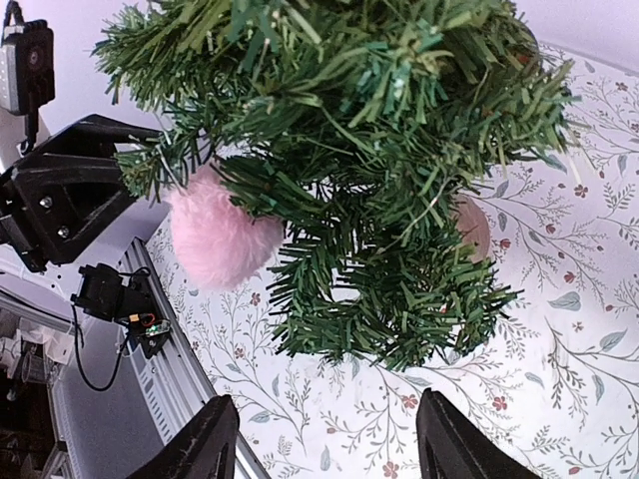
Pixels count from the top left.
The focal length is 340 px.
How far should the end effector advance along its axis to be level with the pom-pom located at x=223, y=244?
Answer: 5.6 cm
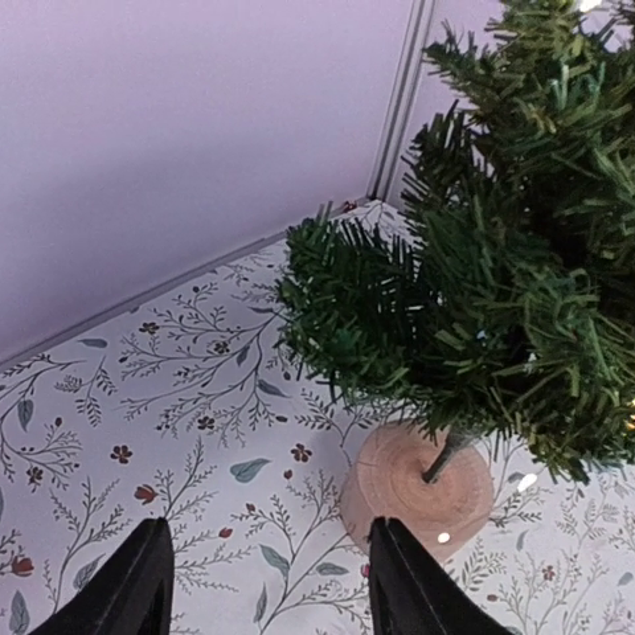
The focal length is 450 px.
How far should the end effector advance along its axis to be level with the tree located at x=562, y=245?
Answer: 5.5 cm
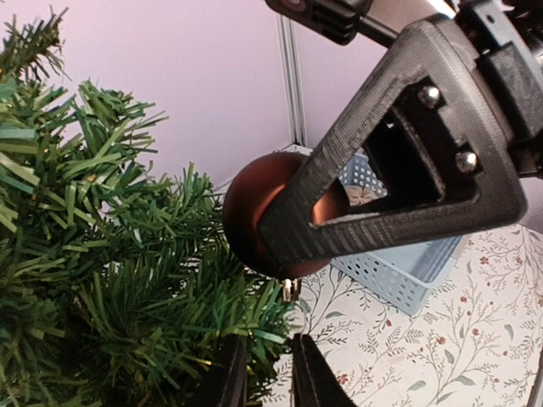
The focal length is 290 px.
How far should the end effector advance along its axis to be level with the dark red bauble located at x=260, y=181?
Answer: 2.6 cm
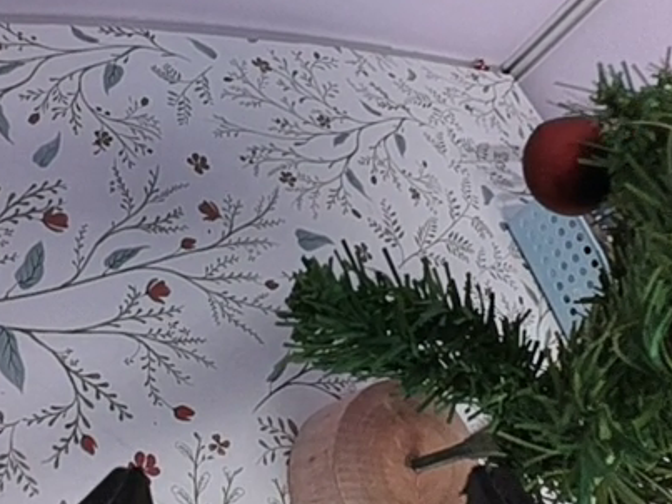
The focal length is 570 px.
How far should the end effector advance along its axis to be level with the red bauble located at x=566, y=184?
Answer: 15.8 cm
